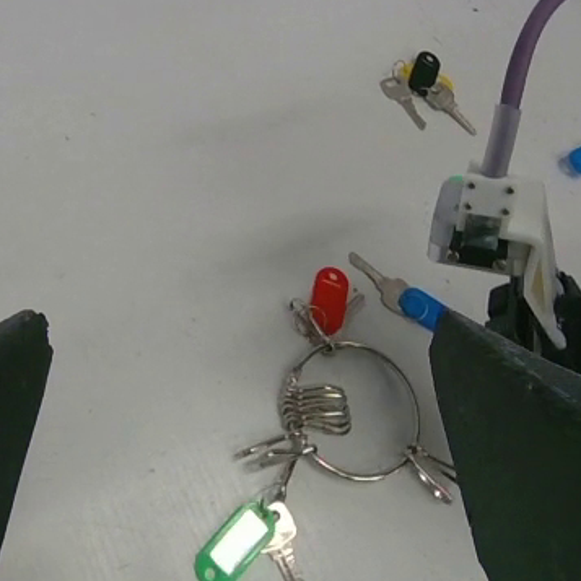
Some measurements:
Question: Would the blue cap at (420, 305) have to move leftward in the image to sit directly above or below the green-tagged key at (225, 557)? Format: JSON
Answer: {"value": "yes"}

Question: Would a robot be mistaken if it reported that the green-tagged key at (225, 557) appears right of the blue cap at (420, 305) in the camera image? Format: JSON
Answer: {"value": "yes"}

Question: If this picture were rotated 90 degrees clockwise, which of the green-tagged key at (225, 557) or the blue cap at (420, 305) would be further left? Format: JSON
Answer: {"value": "the green-tagged key"}

